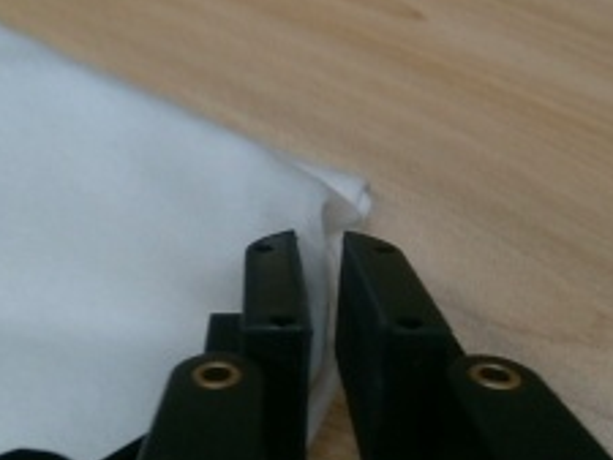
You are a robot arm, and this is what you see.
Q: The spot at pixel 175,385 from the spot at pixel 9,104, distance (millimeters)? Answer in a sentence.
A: From the spot at pixel 175,385 to the spot at pixel 9,104 it is 80 millimeters.
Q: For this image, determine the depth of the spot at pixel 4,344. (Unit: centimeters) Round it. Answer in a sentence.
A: The distance between the lens and the spot at pixel 4,344 is 10 centimeters.
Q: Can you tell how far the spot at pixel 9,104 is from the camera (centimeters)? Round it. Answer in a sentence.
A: The spot at pixel 9,104 has a depth from the camera of 12 centimeters.
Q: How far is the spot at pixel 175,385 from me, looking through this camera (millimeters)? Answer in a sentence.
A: The distance between the lens and the spot at pixel 175,385 is 66 millimeters.
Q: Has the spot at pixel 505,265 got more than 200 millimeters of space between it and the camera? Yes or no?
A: No
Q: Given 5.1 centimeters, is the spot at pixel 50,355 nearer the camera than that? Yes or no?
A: No
